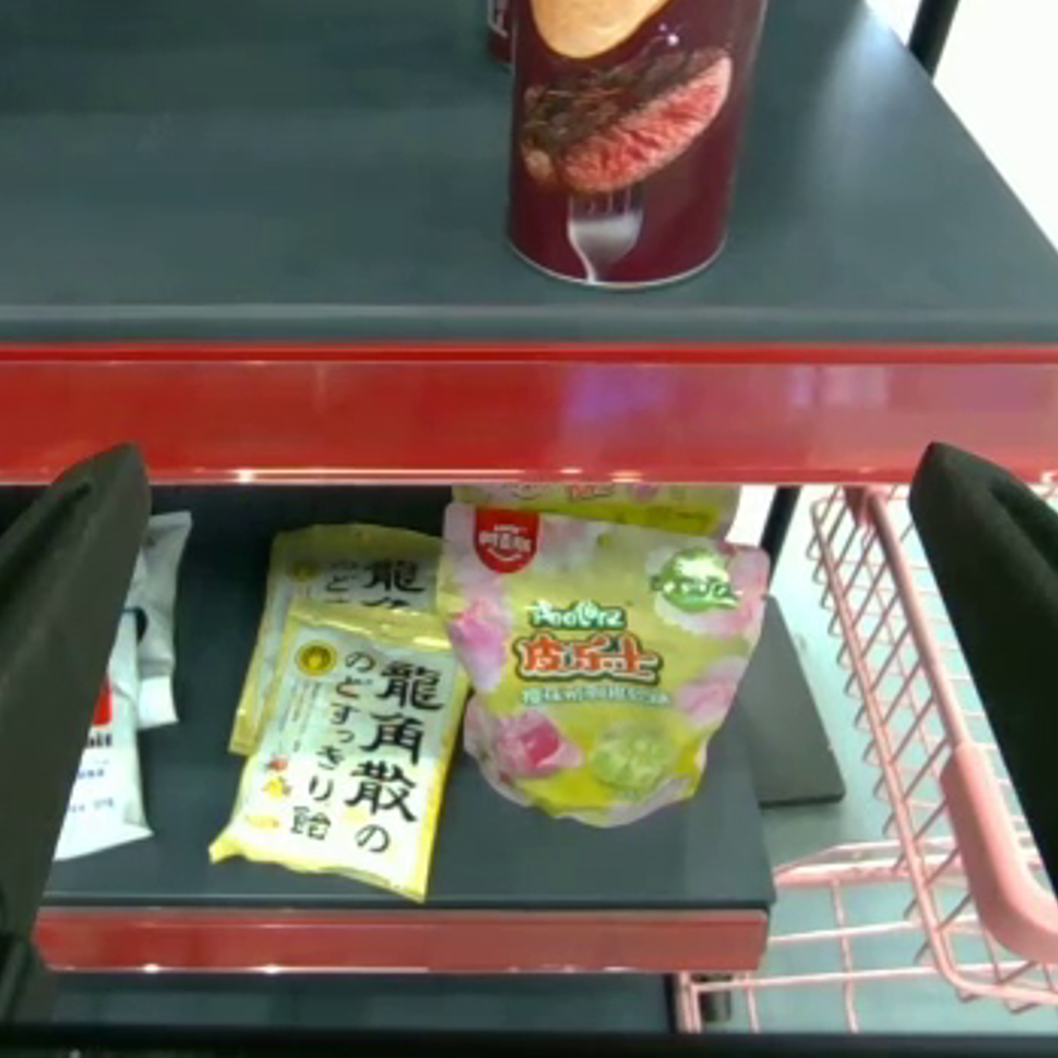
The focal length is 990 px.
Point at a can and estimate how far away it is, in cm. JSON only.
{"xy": [638, 37], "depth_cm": 23.3}
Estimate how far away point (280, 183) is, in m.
0.328
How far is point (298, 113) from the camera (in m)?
0.369
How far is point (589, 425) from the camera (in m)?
0.277
